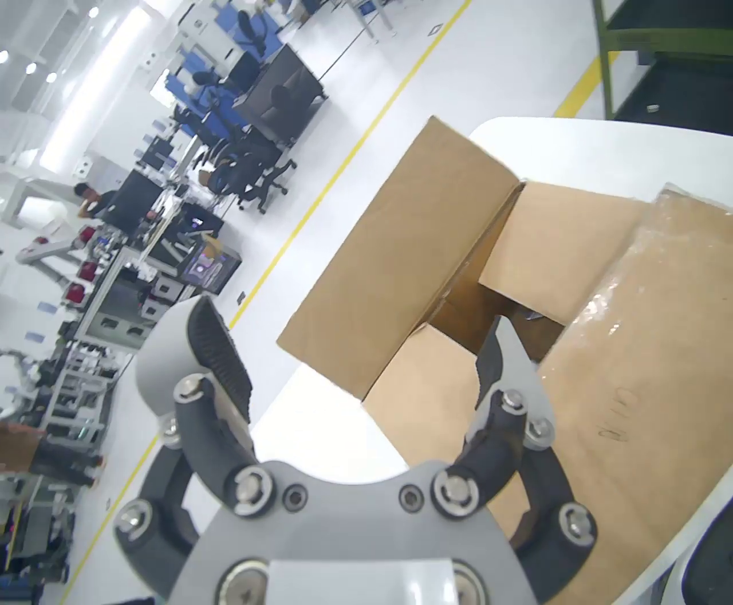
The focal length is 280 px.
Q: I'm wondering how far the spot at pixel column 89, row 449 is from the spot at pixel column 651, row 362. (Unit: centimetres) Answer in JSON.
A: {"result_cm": 567.8}
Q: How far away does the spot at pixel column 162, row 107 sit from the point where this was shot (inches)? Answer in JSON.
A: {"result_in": 183.3}
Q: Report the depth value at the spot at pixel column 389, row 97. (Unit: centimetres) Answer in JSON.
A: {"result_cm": 224.4}
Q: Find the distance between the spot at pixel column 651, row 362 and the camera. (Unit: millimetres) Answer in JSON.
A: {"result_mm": 166}
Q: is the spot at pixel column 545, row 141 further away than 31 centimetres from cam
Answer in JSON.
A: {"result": true}
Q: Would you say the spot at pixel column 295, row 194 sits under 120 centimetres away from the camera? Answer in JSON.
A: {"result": false}
